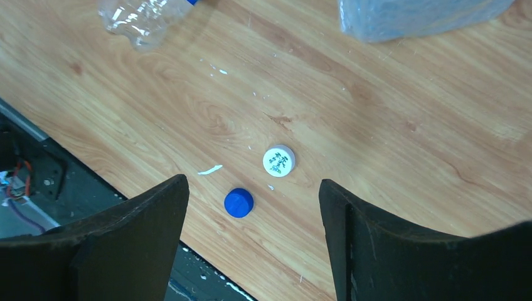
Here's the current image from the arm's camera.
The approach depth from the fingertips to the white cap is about 75 millimeters.
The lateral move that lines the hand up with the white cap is 21 millimeters to the right.
